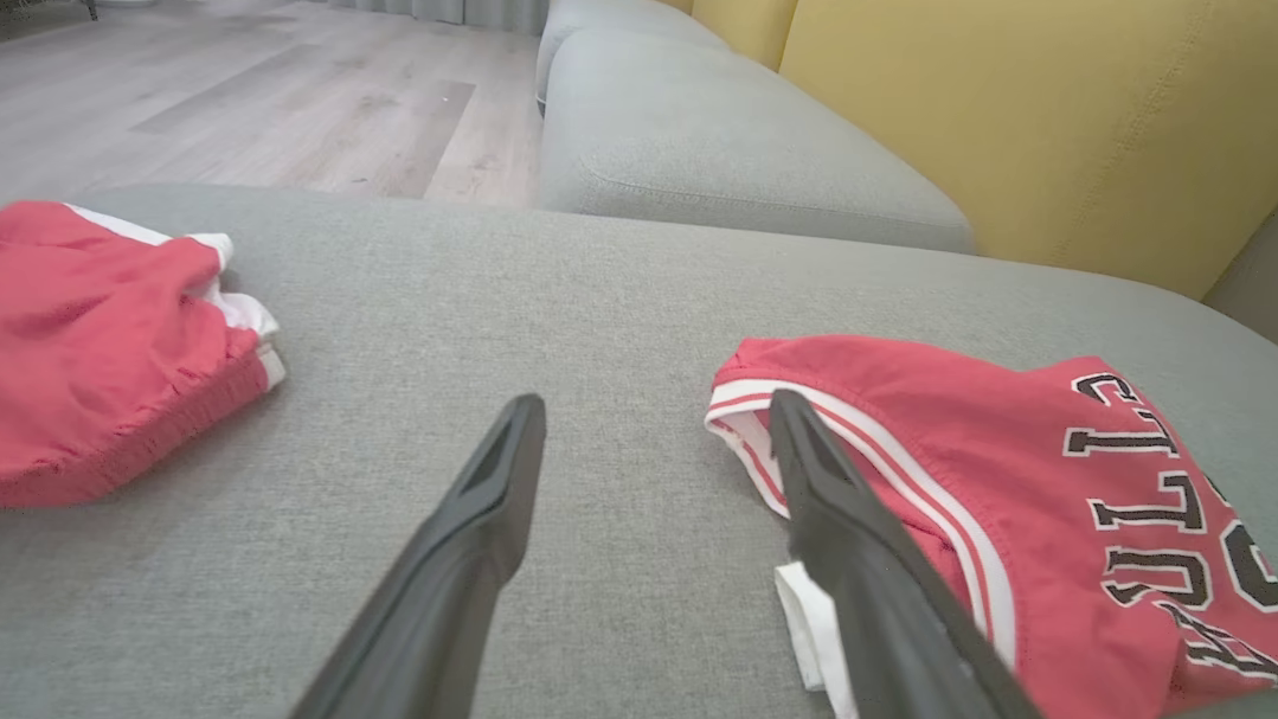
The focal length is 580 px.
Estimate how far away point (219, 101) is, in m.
1.622
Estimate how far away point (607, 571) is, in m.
0.204
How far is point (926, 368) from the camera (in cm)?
23.8
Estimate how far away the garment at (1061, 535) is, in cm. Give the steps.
Actual size ≈ 20.6 cm
Edges: (818, 337), (1251, 691)
Size in pixels = √((1251 − 818)² + (691 − 337)²) = 559 px
Depth = focal length × actual size / size in pixels = 580 × 20.6 / 559 = 21.4 cm
